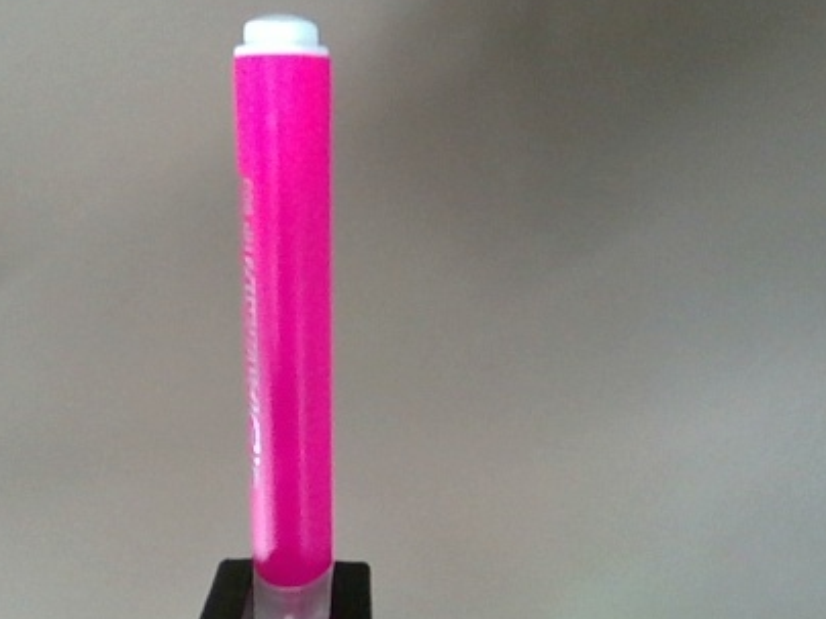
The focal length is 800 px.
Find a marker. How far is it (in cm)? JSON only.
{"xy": [283, 64], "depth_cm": 11.6}
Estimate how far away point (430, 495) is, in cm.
36.3
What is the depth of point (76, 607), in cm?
45.8
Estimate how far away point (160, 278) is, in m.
0.302
